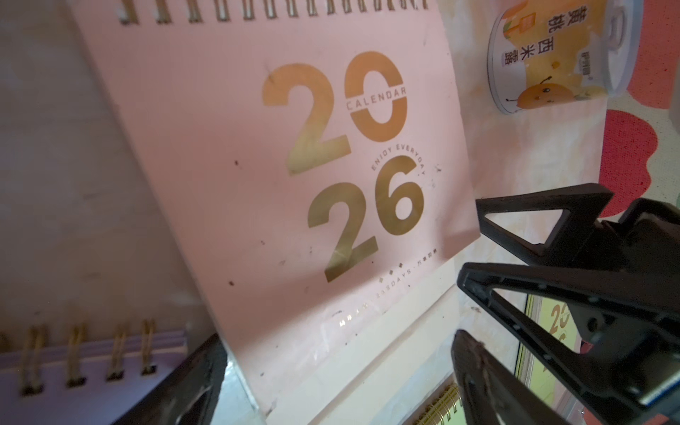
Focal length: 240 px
[request] If you had to move the small can seen at (563, 46) by hand to line it up with the gripper, which sideways direction in the image would you move it?
[reply] left
[request] In the image, does the pink calendar seen at (287, 108) appear to the left of the gripper?
[reply] yes
[request] Imagine the robot picked up the pink calendar seen at (287, 108) and placed it at the small can seen at (563, 46). Would it have moved the object closer to the camera or farther from the camera?
[reply] farther
